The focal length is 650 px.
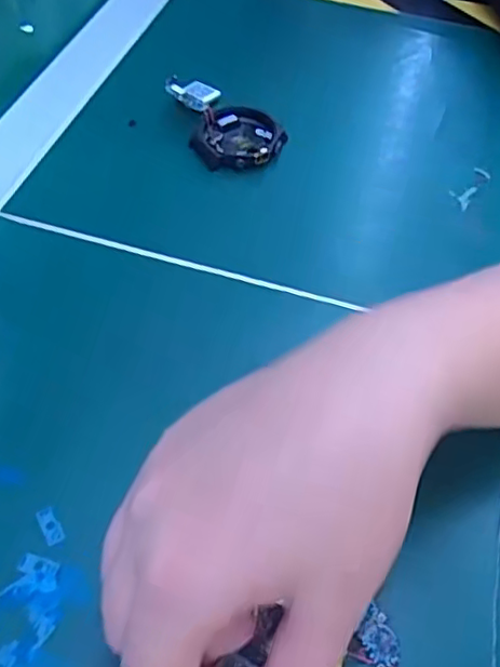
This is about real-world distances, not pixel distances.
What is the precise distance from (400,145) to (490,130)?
0.208ft

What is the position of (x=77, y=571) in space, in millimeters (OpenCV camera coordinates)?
(-66, 90, 256)

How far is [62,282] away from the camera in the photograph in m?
0.330

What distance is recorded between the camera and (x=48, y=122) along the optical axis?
421 millimetres

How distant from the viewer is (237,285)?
33.6 centimetres

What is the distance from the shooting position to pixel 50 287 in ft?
1.075

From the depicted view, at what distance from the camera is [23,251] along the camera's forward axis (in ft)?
1.120

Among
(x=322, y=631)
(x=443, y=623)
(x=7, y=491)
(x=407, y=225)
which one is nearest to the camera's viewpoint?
(x=322, y=631)

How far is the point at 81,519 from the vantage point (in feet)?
0.870

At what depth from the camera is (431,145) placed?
0.402 meters

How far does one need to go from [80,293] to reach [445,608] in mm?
215

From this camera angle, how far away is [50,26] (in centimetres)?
53.5

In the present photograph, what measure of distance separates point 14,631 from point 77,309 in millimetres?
142

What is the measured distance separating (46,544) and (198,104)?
264 millimetres

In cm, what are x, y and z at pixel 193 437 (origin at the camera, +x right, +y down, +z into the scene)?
(-1.7, 3.2, 20.2)

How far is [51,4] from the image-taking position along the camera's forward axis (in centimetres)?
56.9

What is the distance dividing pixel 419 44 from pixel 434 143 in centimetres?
11.1

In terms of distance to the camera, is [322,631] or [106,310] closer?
[322,631]

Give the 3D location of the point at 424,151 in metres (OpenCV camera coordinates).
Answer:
(0.109, -0.114, 0.400)

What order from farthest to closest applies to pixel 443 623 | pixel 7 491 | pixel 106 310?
pixel 106 310, pixel 7 491, pixel 443 623

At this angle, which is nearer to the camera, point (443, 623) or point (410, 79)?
point (443, 623)

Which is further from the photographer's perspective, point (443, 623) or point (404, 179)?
point (404, 179)

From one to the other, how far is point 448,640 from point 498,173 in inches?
10.68
